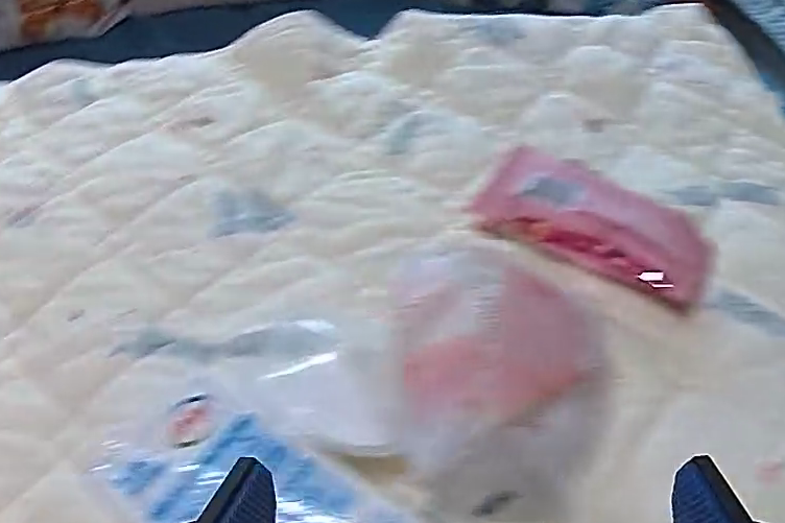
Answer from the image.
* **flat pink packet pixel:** [592, 227]
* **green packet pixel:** No green packet visible.
